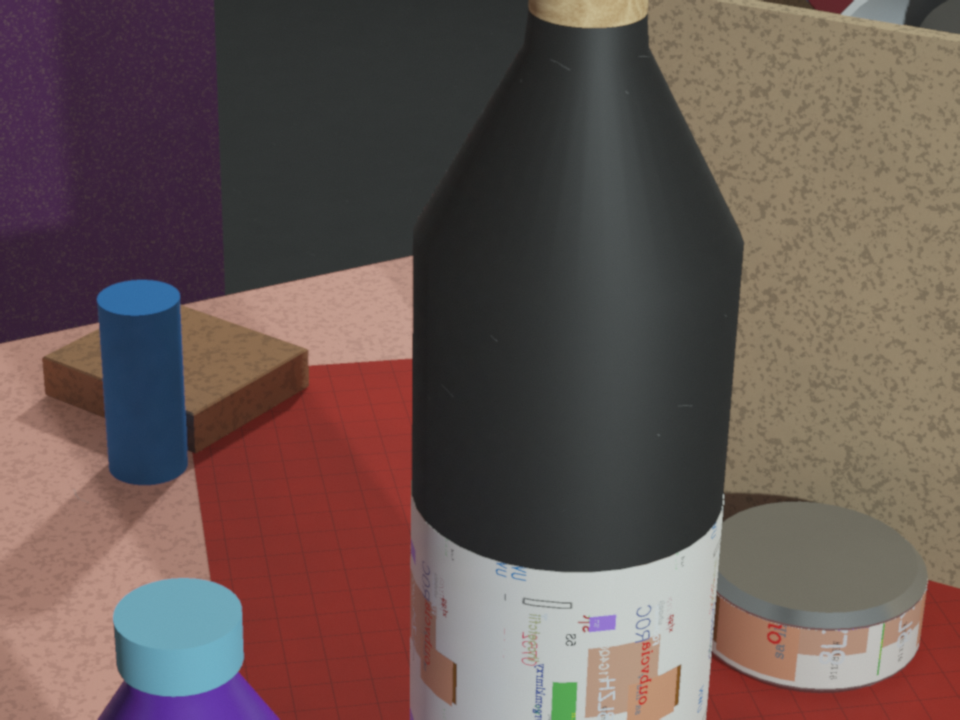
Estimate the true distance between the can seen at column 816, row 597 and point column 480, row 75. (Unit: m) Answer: 3.10 m
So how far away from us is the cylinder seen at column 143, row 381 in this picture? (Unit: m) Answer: 0.89 m
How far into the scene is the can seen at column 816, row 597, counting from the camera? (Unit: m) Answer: 0.78 m
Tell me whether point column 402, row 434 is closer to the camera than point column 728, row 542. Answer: no
